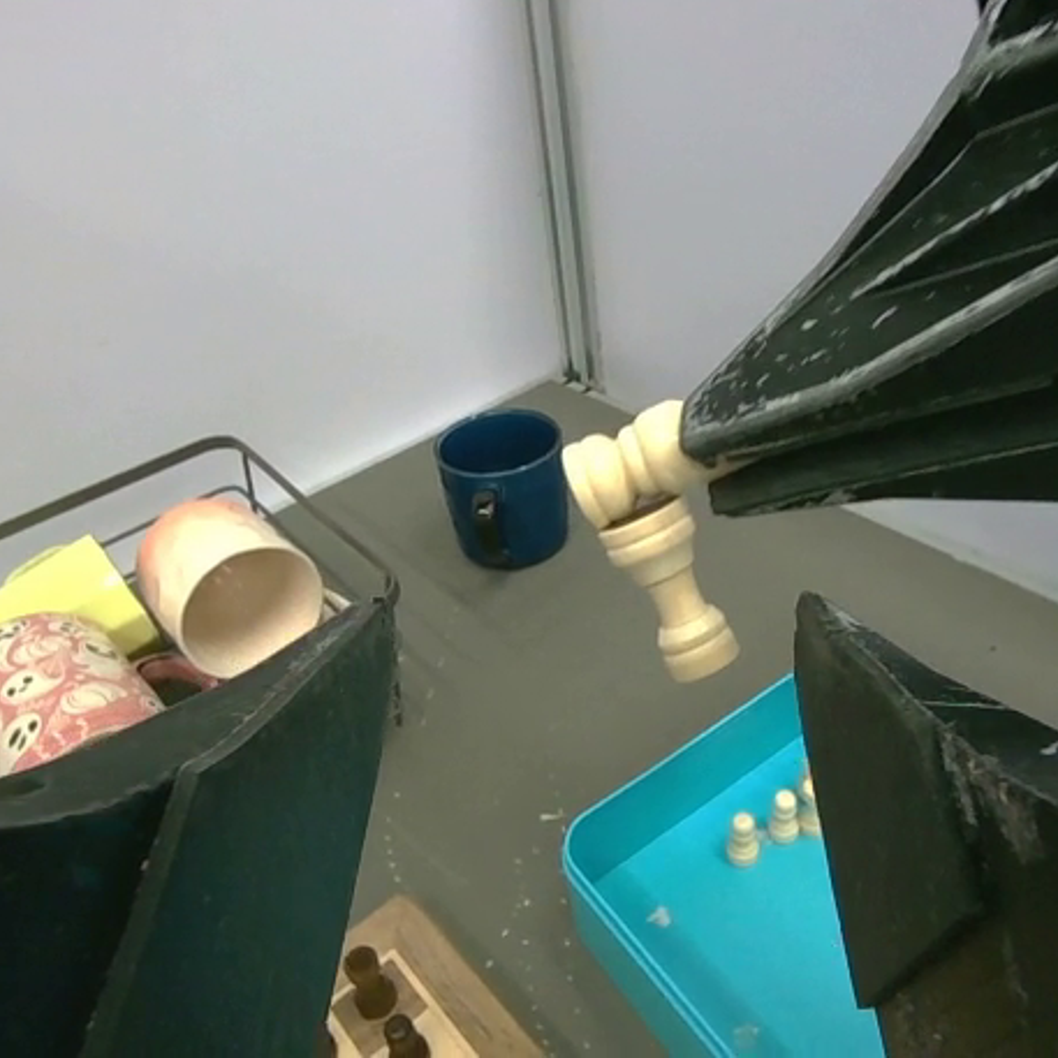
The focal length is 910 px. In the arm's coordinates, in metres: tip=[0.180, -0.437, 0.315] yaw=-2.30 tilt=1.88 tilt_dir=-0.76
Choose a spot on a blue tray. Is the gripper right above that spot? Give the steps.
Blue tray: at (723, 952)
Spot straight below the gripper: below the picture
Offset right in the picture ~ 0.034 m
Offset up in the picture ~ 0.118 m
Picture right, in the arm's axes = (cos(yaw), sin(yaw)) = (cos(-2.30), sin(-2.30)) = (-0.666, -0.746)
Picture up, in the arm's axes = (-sin(yaw), cos(yaw)) = (0.746, -0.666)
Move = offset right * picture right + offset up * picture up = 0.034 * (-0.666, -0.746) + 0.118 * (0.746, -0.666) = (0.065, -0.104) m
Goal = tip + move = (0.180, -0.437) + (0.065, -0.104) = (0.245, -0.541) m
Distance to move = sqrt(0.065**2 + (-0.104)**2) = 0.123 m
Lined up (within 0.02 m)? 0.123 >= 0.02, so no
